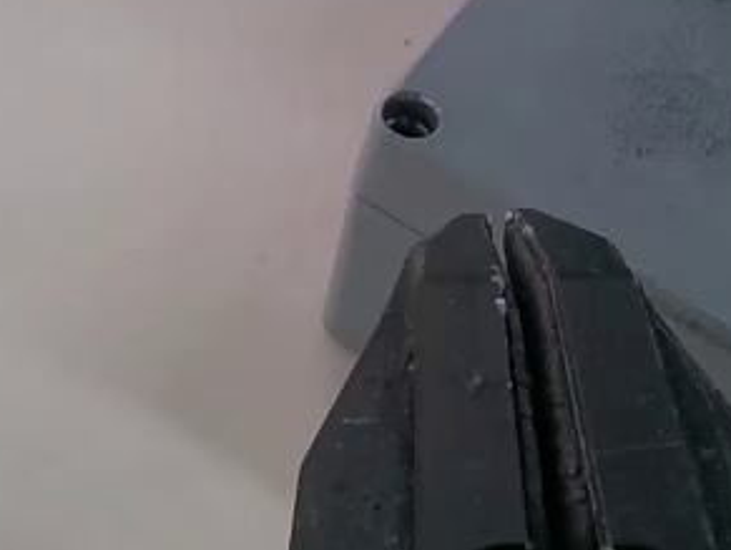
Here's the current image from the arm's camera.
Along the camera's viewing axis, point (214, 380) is 0.15 m out.
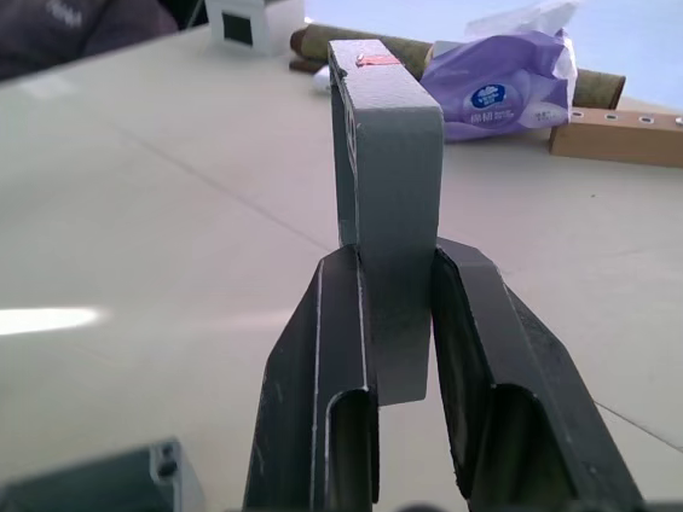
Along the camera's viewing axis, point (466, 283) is 0.07 m out.
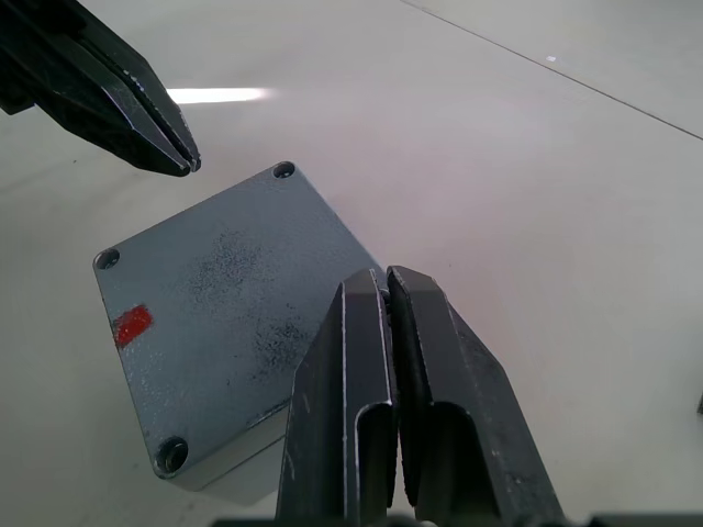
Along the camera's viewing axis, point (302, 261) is 0.12 m out.
